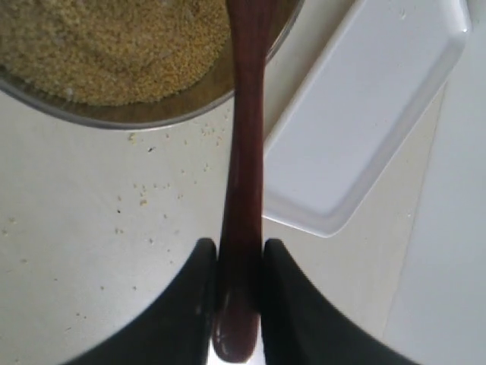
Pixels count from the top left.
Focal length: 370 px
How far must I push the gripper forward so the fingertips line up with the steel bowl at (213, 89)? 2.1 inches
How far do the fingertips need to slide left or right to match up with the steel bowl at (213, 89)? left by 0.4 inches
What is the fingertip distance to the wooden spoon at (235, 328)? 0.8 inches
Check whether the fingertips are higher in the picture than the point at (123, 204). no
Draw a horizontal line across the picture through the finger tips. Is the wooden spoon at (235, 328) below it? yes
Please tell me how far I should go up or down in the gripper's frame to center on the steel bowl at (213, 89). up by 1.9 inches
